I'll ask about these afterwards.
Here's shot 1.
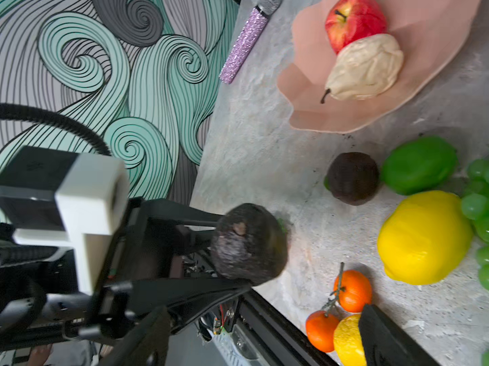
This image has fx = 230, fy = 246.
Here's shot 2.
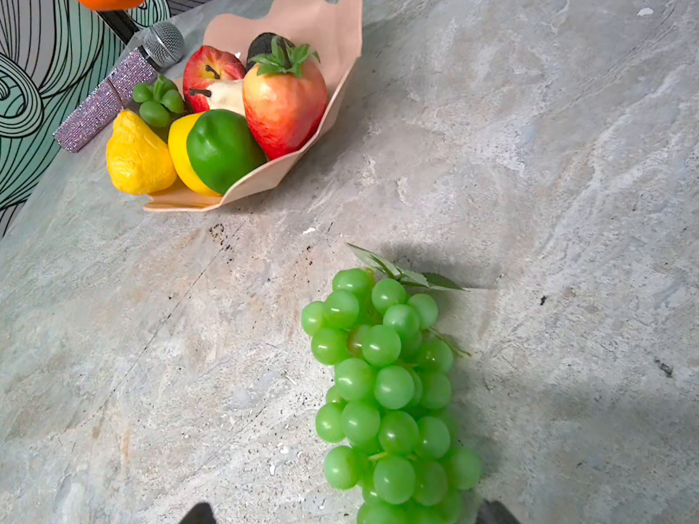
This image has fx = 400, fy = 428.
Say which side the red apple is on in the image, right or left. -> left
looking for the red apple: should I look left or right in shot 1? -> right
